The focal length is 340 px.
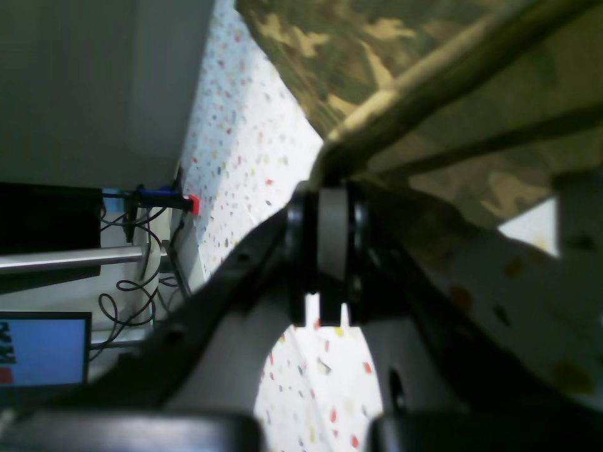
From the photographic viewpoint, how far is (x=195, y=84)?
0.616 metres

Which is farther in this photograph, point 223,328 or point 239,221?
point 239,221

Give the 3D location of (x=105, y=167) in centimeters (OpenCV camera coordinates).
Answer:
(-36.4, -10.8, 66.4)

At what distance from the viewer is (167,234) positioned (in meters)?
0.837

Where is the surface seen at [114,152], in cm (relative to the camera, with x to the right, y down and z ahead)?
(-34.1, -13.3, 64.9)

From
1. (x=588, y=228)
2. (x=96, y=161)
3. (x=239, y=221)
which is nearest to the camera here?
(x=588, y=228)

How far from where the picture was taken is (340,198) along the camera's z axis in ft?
0.321

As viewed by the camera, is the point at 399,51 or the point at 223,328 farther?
the point at 399,51

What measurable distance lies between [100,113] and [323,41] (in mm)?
489

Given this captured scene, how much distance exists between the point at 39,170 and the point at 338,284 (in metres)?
0.710

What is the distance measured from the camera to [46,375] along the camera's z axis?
0.839 m

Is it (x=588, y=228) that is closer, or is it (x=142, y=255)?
(x=588, y=228)

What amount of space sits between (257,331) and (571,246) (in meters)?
0.116

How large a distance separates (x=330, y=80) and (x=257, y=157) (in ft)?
0.497

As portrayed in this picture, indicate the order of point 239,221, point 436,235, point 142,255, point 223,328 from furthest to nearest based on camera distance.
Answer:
point 142,255, point 239,221, point 436,235, point 223,328

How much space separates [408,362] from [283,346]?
0.872 feet

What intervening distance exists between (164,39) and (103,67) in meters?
0.103

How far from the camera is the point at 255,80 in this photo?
38.8 cm

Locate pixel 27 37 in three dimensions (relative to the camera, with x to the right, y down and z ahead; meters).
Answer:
(-0.375, -0.258, 0.491)

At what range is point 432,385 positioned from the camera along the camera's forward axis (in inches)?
2.32

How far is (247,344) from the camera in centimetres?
7.9

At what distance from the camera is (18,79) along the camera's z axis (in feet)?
1.714

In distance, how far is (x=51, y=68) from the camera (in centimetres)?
53.0
